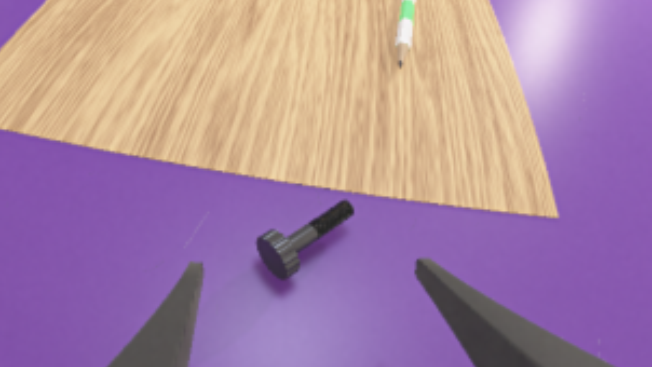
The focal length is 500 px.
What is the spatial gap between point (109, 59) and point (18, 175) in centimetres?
9.5

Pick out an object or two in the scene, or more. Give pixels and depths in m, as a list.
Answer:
- bolt (286, 249): 0.179 m
- pencil (406, 14): 0.313 m

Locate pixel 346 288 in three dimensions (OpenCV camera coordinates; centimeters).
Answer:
(0.9, 4.1, 19.2)

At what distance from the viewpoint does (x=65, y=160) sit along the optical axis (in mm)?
211

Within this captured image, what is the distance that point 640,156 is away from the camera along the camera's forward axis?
26.4cm

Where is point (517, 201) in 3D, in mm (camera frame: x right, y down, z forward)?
(92, 11, 230)

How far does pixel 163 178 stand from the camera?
0.702 feet

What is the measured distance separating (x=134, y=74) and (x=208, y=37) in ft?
0.176

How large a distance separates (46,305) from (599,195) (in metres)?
0.261

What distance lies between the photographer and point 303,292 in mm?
189

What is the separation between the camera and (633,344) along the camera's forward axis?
0.610 feet

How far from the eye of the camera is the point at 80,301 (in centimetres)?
17.0

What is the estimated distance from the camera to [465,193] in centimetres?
23.0

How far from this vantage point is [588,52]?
33.2cm
